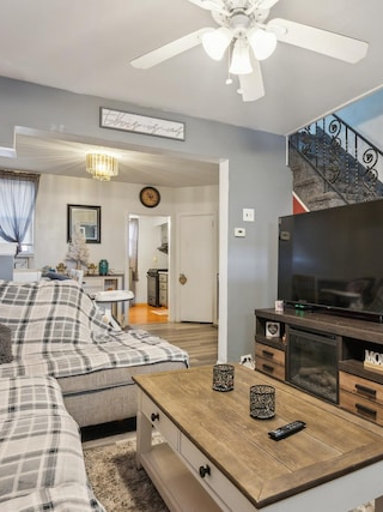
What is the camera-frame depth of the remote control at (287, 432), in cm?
123.8
